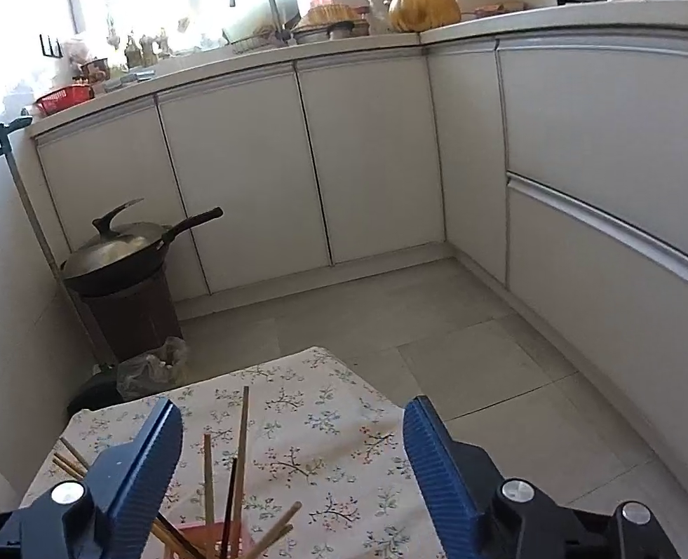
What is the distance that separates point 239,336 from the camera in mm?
1257

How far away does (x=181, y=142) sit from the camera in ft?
3.657

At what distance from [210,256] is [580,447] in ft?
3.676

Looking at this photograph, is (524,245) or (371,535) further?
(524,245)

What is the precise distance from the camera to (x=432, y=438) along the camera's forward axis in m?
0.100

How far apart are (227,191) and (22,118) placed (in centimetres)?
62.5

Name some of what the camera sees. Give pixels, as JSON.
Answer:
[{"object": "chopsticks", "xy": [240, 454]}]

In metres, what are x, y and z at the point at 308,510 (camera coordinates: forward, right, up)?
(0.425, -0.033, -0.253)

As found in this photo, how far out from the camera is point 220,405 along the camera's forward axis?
58.9 centimetres

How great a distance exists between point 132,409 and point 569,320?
88.2cm

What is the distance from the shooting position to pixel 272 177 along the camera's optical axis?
1226 mm

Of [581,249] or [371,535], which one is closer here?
[371,535]

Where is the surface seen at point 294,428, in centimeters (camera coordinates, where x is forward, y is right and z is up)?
(53.1, -6.2, -19.2)

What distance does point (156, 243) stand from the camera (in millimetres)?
969

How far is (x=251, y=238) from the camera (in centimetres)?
129.2

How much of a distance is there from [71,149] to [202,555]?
116.0 centimetres

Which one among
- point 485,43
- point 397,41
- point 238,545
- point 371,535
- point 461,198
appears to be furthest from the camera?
point 461,198

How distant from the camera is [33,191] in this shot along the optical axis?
3.154ft
